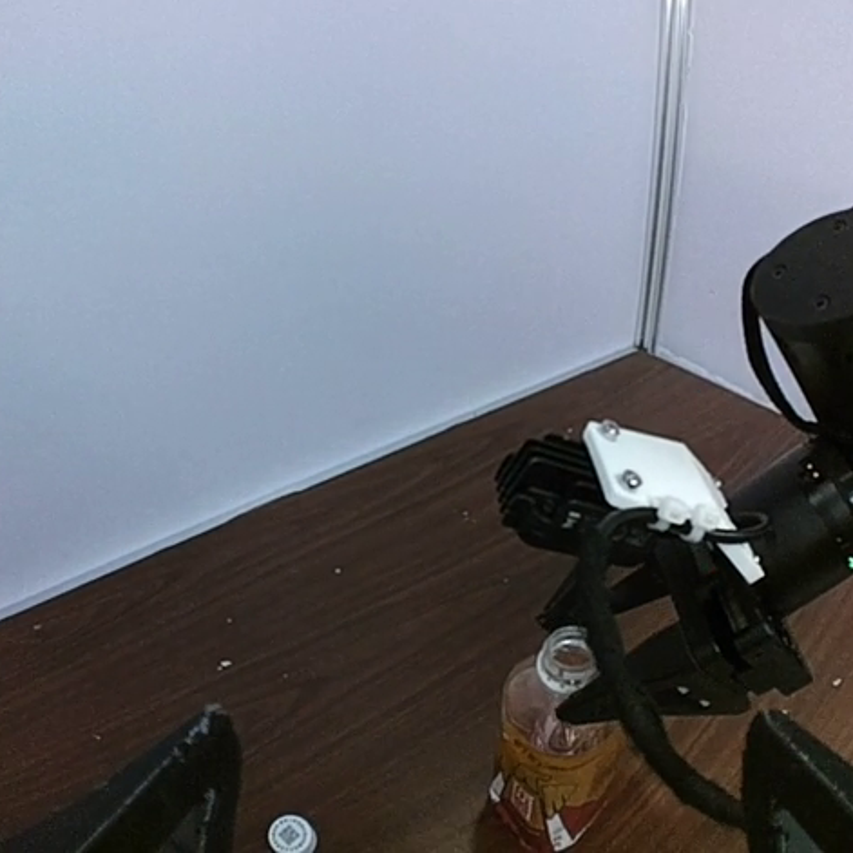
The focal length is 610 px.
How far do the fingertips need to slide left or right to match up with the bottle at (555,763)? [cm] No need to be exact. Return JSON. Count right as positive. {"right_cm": 3}
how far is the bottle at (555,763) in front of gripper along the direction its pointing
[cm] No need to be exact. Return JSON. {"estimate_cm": 11}
